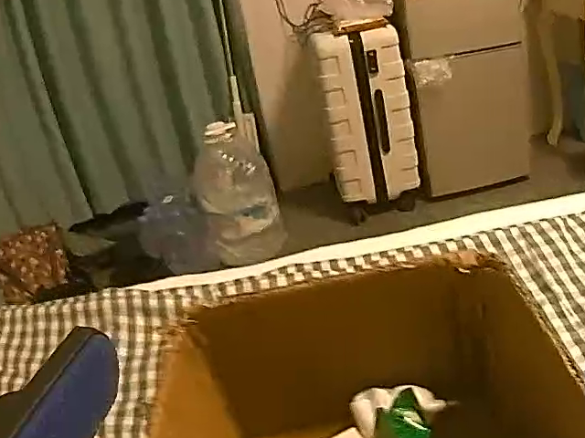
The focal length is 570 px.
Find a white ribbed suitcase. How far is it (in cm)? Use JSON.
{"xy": [363, 76], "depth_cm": 169.7}
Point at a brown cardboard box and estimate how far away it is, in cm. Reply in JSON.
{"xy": [261, 372], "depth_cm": 38.1}
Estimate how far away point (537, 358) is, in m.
0.304
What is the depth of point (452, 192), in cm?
190.8
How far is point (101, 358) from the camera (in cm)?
9.9
